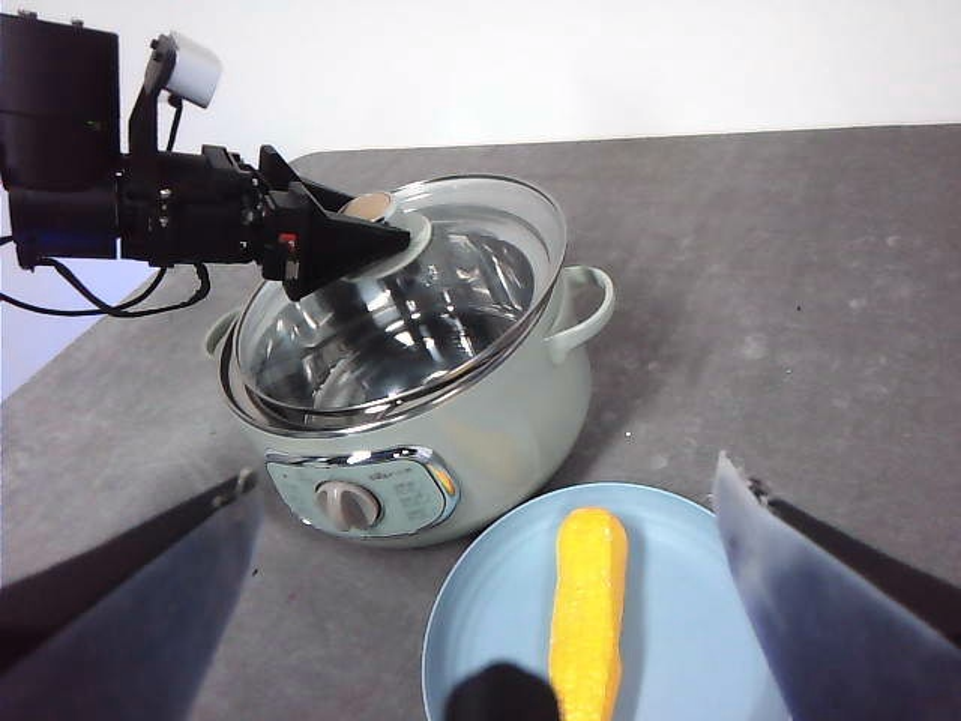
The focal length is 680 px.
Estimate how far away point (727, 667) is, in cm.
35.4
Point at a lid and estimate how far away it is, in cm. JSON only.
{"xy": [452, 287], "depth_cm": 55.7}
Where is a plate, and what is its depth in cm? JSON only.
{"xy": [481, 616], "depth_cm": 41.0}
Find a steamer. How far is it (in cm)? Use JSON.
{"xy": [496, 422], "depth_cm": 39.8}
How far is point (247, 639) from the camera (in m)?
0.453
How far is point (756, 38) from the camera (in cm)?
68.1
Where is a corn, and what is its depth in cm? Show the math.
Location: (589, 609)
Edges: (553, 612), (622, 616)
Apparent size = sqrt((622 - 553)^2 + (616 - 612)^2) = 69 px
Real size: about 3.7 cm
Depth = focal length * real size / apparent size = 680 * 3.7 / 69 = 36.5 cm
